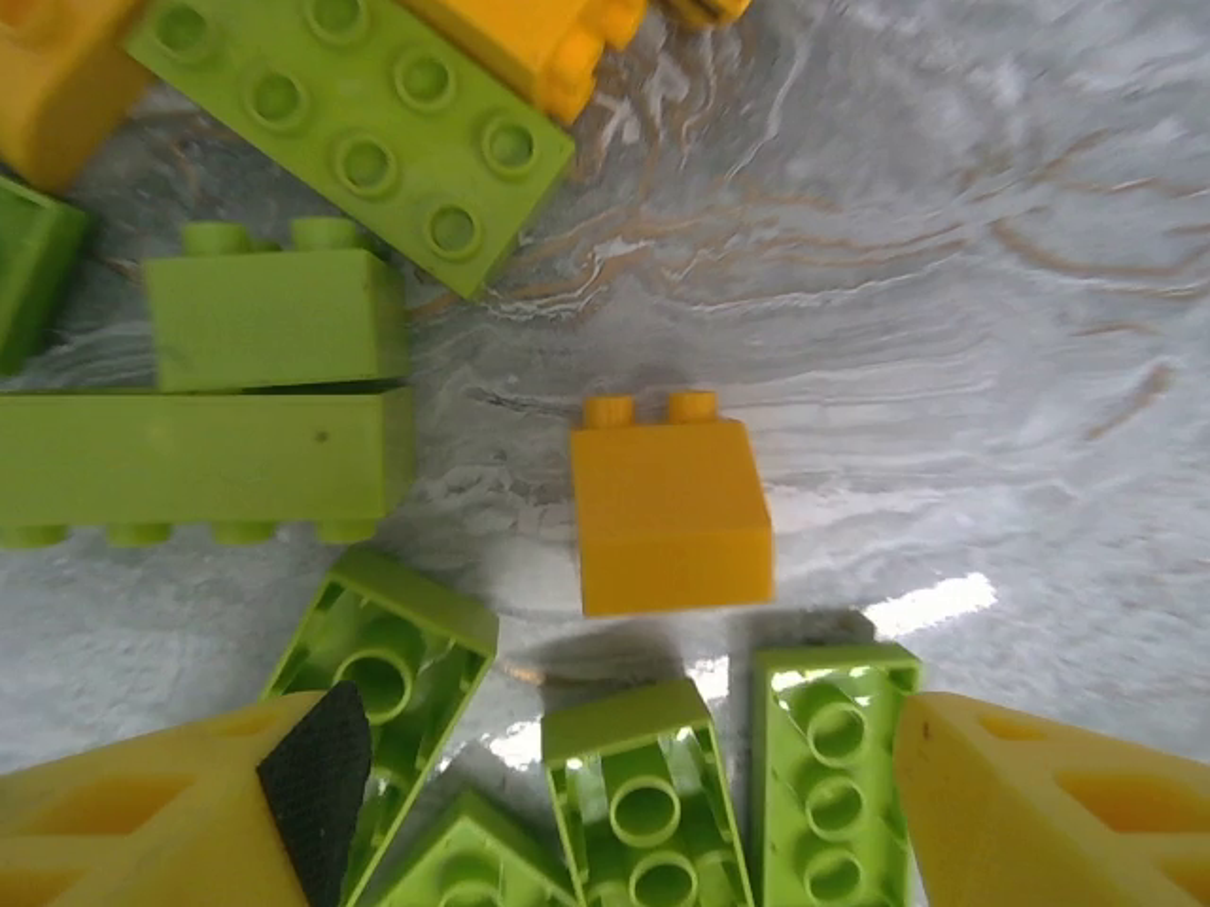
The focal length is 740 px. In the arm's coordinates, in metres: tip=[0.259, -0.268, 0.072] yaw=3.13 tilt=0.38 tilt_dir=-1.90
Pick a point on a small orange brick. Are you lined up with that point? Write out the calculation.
Small orange brick: at (672, 516)
Spot straight below the gripper: (589, 602)
Error right in the picture ≈ 0.011 m
Error up in the picture ≈ 0.022 m
Picture right, in the arm's axes = (cos(yaw), sin(yaw)) = (cos(3.13), sin(3.13)) = (-1.000, 0.012)
Picture up, in the arm's axes = (-sin(yaw), cos(yaw)) = (-0.012, -1.000)
Move = error right × picture right + error up × picture up = 0.011 × (-1.000, 0.012) + 0.022 × (-0.012, -1.000) = (-0.011, -0.022) m
Goal = tip + move = (0.259, -0.268) + (-0.011, -0.022) = (0.248, -0.290) m
Length of the move = √((-0.011)² + (-0.022)²) = 0.025 m
Lined up (within 0.02 m)? 0.025 ≥ 0.02, so no
